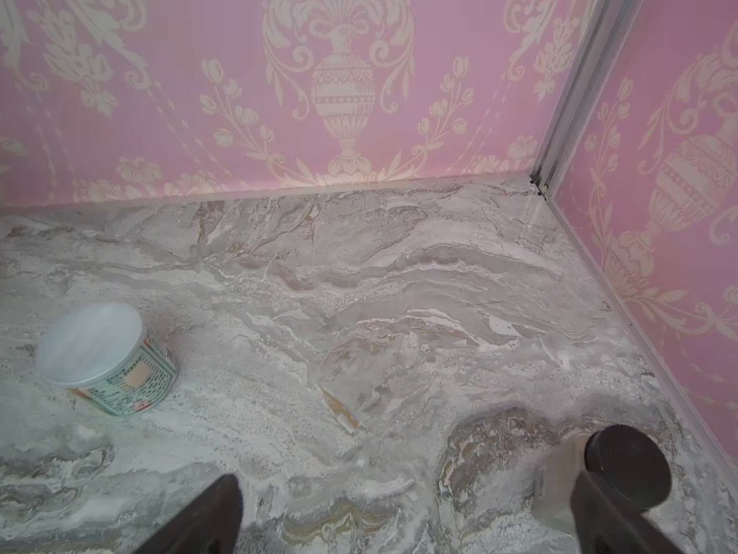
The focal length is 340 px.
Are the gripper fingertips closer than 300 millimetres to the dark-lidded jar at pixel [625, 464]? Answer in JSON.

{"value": true}

